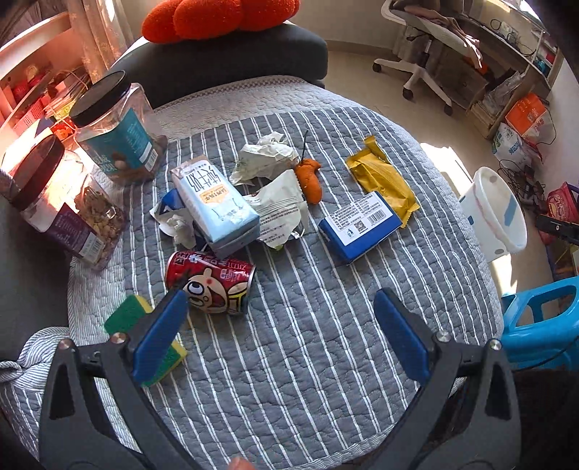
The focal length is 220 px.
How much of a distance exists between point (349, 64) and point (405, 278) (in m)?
1.38

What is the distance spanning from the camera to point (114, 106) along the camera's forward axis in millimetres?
175

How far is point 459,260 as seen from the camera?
248 millimetres

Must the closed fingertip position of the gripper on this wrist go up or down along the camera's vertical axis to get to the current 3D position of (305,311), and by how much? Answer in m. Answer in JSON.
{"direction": "down", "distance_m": 0.053}

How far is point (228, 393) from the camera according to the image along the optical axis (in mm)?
179

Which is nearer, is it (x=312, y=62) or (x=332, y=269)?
(x=332, y=269)

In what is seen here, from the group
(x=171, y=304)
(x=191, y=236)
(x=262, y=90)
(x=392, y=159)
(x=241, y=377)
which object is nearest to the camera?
(x=171, y=304)

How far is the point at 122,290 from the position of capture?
219 millimetres

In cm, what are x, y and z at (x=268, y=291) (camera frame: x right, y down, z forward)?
(-1.2, 6.9, 23.2)

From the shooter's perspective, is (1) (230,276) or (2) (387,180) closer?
(1) (230,276)

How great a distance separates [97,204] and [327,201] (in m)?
0.30

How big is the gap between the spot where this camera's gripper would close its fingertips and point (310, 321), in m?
0.11

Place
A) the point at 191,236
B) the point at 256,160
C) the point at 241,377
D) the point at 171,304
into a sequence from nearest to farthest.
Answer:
the point at 171,304
the point at 241,377
the point at 191,236
the point at 256,160

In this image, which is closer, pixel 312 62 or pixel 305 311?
pixel 305 311

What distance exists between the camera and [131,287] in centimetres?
22.1

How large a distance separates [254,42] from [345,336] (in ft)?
1.74

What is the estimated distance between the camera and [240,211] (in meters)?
0.19

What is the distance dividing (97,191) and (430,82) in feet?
5.17

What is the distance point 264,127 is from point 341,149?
126 millimetres

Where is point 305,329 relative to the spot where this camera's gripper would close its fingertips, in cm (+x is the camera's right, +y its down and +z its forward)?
(2.8, 7.1, 8.3)

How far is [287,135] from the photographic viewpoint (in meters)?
0.32

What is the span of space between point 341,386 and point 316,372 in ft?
0.11

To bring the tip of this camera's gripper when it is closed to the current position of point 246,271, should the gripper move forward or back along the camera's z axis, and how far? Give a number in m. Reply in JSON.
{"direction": "forward", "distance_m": 0.066}

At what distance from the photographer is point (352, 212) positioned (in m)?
0.25

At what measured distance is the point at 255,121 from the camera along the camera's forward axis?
33.1 cm

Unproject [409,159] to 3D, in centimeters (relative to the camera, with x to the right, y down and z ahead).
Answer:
(22.3, -11.8, 32.4)

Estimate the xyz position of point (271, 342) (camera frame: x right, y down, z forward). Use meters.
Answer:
(-0.008, 0.117, 0.206)
